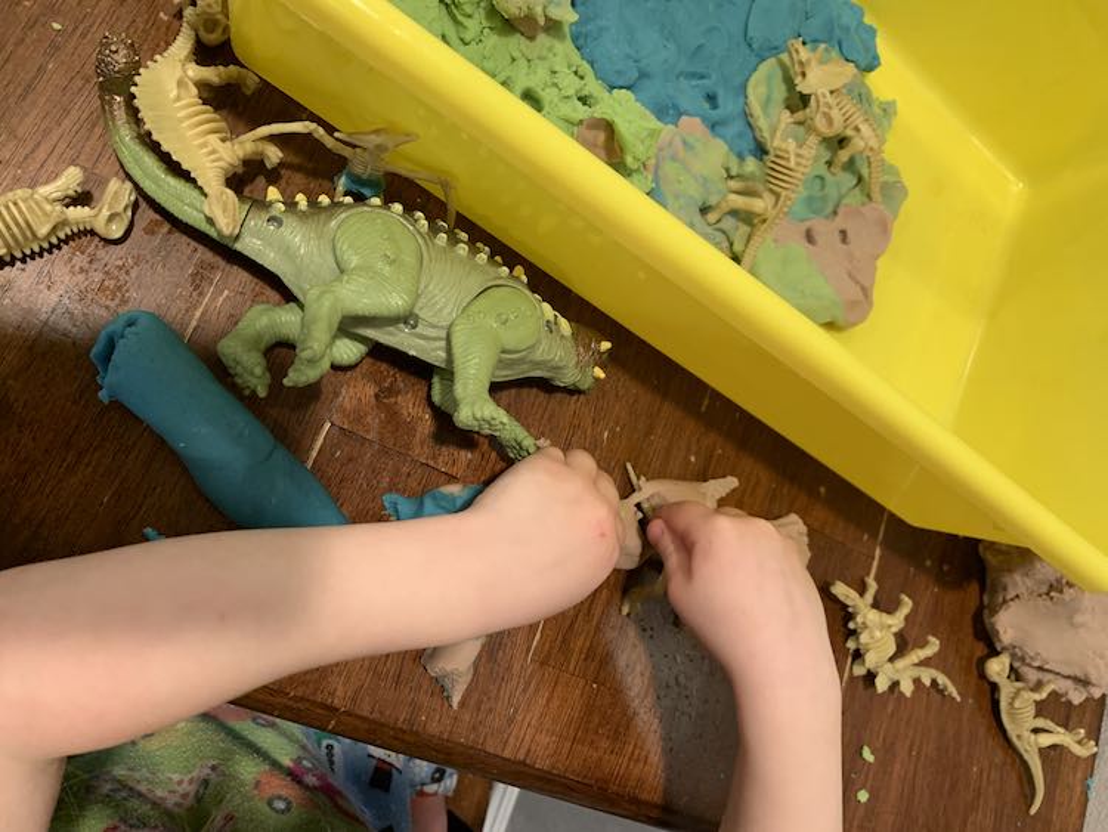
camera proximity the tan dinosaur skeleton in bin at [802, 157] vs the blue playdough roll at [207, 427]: the blue playdough roll
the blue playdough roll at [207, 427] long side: 119 mm
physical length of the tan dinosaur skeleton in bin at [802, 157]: 115 mm
